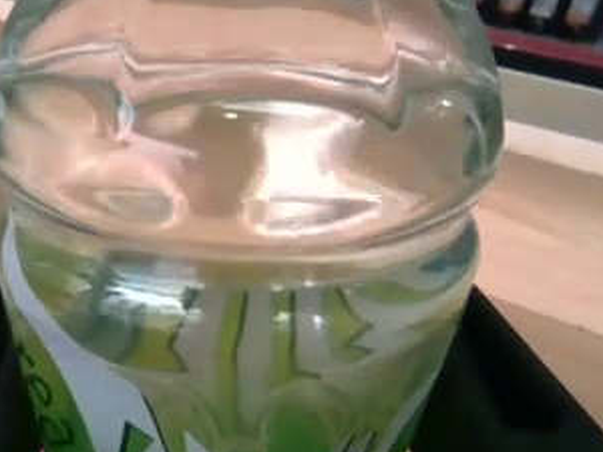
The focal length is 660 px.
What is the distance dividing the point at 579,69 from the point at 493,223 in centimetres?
151.9

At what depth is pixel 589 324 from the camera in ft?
1.87

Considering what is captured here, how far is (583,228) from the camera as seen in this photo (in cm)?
53.9

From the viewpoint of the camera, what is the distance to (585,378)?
52.3cm

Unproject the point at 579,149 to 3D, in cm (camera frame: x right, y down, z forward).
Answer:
(15.8, -4.4, 43.2)

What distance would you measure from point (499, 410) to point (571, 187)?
0.47 metres

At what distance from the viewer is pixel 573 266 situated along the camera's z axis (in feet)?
1.82

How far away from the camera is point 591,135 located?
0.44 meters

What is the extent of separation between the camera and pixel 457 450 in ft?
0.30

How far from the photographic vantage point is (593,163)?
16.98 inches

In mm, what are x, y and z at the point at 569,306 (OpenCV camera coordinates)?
(204, 64, 569)

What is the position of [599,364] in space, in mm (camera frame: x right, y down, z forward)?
(215, 103, 540)

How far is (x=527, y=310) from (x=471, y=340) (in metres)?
0.51

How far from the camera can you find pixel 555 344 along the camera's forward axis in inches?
21.67

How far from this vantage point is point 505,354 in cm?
9.9
